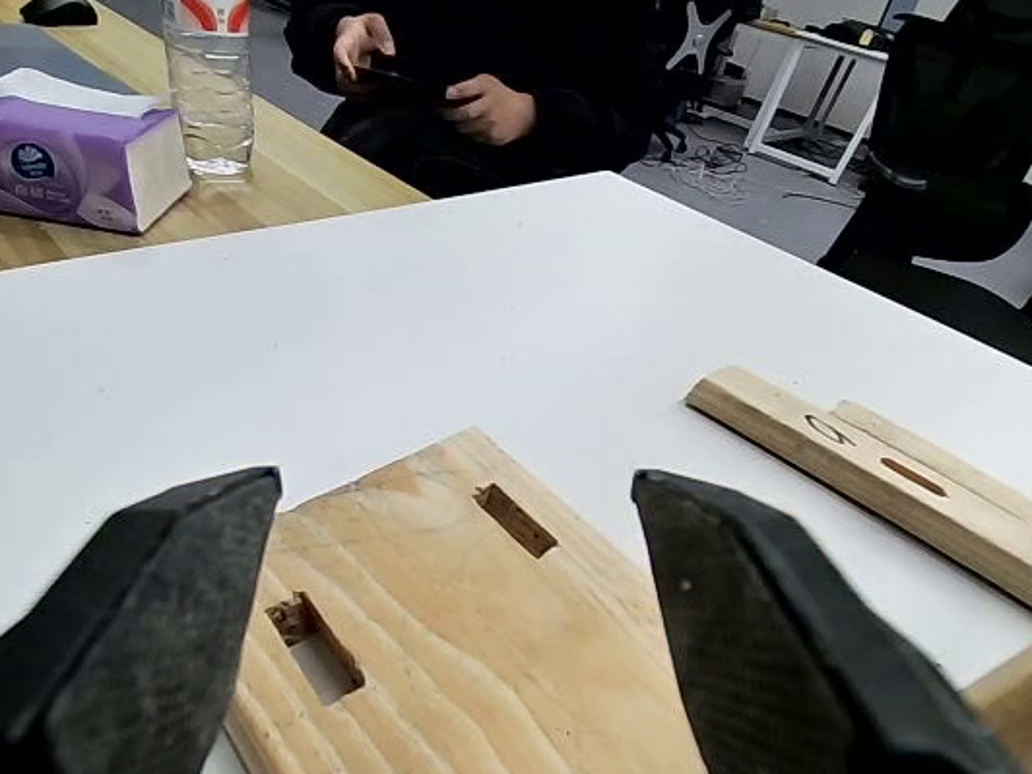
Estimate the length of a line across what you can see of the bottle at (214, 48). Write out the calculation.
Actual size ~ 6.2 cm
Edges: (165, 51), (248, 46)
Size in the image = sqrt((248 - 165)**2 + (51 - 46)**2) = 83 px
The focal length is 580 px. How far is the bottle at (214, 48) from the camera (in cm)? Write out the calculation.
Depth = focal length * actual size / size in the image = 580 * 6.2 / 83 = 43.3 cm
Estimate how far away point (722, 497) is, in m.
0.076
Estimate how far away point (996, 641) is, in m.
0.251
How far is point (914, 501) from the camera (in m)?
0.277
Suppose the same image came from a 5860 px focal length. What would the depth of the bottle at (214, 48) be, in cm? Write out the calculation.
Depth = focal length * actual size / size in the image = 5860 * 6.2 / 83 = 437.7 cm
